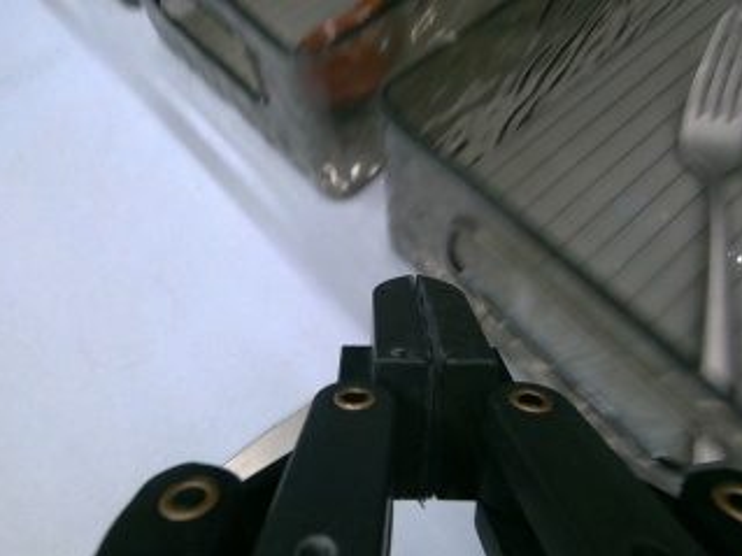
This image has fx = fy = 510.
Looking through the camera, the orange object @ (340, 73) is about 15.2 centimetres away.
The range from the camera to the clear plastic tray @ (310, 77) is 14.8 centimetres.
